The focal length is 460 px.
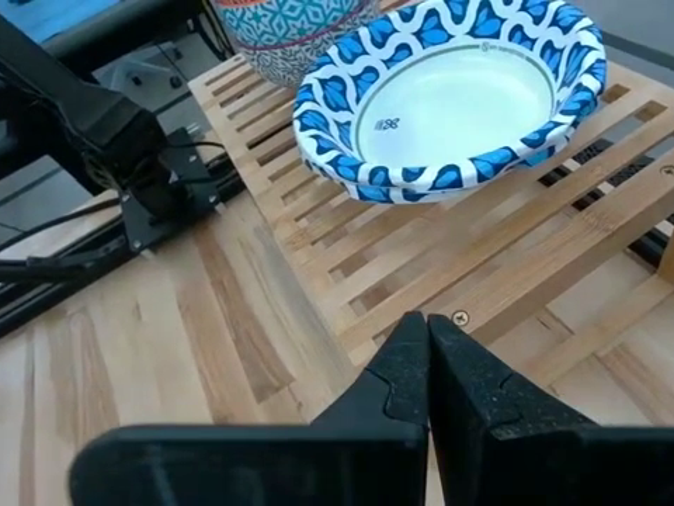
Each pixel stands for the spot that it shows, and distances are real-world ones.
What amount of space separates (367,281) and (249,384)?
0.794 feet

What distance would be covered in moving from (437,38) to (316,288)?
197mm

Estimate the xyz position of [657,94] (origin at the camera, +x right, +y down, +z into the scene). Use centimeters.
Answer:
(19.7, -9.7, 26.1)

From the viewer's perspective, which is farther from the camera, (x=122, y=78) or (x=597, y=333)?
(x=122, y=78)

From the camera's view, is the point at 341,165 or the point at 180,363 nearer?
the point at 341,165

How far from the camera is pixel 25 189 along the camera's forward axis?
2.404 m

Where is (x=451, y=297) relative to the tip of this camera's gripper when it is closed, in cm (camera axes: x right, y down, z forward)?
(4.1, 0.5, 13.6)

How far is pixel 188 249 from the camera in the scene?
23.54 inches

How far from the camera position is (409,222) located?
0.275m

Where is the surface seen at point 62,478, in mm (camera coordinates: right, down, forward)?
(-259, 214, 460)

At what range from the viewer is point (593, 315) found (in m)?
0.371

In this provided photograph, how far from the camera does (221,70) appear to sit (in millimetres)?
474

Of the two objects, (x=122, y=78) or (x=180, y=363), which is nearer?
(x=180, y=363)

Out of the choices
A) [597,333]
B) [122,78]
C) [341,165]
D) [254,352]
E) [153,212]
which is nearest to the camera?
[341,165]

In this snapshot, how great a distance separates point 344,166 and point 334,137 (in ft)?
0.181

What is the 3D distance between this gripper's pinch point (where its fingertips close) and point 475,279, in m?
0.148

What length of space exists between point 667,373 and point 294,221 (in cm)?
30.5

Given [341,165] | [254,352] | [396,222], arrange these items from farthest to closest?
[254,352], [396,222], [341,165]

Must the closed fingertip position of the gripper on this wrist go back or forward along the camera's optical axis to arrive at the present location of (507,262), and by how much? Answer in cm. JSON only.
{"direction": "forward", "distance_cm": 12.9}

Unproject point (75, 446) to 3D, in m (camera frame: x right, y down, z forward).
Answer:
(-0.257, 0.191, 0.477)

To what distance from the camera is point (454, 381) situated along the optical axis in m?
0.072

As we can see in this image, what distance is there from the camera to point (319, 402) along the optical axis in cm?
41.4

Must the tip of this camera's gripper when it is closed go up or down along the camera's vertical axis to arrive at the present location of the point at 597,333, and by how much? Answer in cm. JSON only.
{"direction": "down", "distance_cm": 4.8}

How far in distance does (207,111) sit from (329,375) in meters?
0.268

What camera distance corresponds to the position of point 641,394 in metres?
0.325

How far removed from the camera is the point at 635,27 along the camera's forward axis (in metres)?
1.681

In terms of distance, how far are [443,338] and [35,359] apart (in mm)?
619
